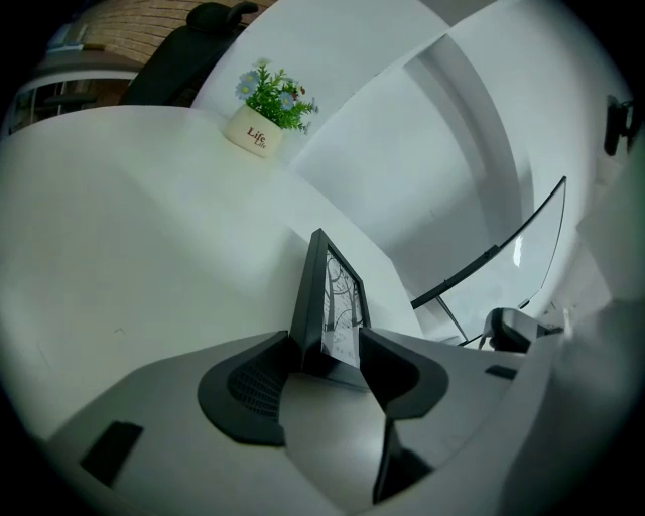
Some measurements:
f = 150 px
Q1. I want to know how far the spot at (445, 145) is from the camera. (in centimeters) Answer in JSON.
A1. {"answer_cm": 43.1}

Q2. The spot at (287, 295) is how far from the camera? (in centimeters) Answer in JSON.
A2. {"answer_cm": 12.8}

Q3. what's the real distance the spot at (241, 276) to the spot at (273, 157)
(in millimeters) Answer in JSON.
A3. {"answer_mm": 358}

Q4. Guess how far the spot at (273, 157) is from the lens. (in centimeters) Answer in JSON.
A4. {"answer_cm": 33.5}

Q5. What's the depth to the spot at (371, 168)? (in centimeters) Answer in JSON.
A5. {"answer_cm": 52.3}

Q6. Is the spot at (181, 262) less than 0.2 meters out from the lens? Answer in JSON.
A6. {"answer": true}

